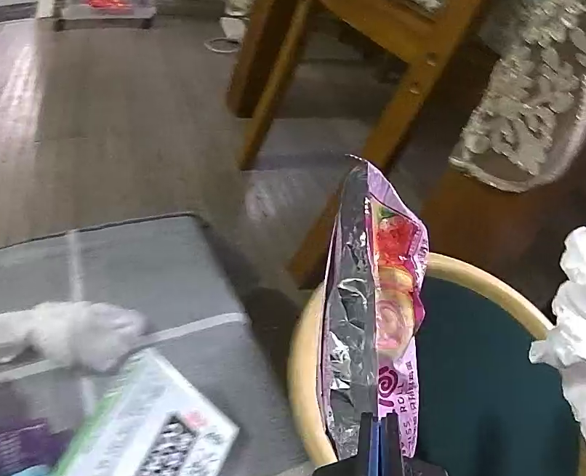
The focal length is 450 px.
- I want to know how far the point at (513, 410) is from the camera.
A) 14.1 inches
B) 7.3 inches
C) 3.8 inches
D) 2.0 inches
- A) 14.1 inches
- Give the depth of the upright snack wrapper seen at (376, 311) relative to the camera.
A) 9.2 inches
B) 4.9 inches
- B) 4.9 inches
- Which is closer: the point at (145, 75), the point at (102, 463)?
A) the point at (102, 463)
B) the point at (145, 75)
- A) the point at (102, 463)
- Relative to the camera, is the point at (99, 466) nearer than the point at (53, 30)?
A) Yes
B) No
- A) Yes
- distance from camera to the point at (175, 125)?
A) 57.6 inches
B) 36.2 inches
C) 22.8 inches
D) 91.5 inches
- B) 36.2 inches
- Find the depth of the point at (281, 231).
A) 29.8 inches
B) 15.0 inches
C) 7.6 inches
- A) 29.8 inches
- Estimate the true distance between the point at (513, 410) and the upright snack wrapper seen at (376, 311).
A) 28.1 inches
B) 41.4 inches
C) 19.0 inches
D) 12.9 inches
- D) 12.9 inches
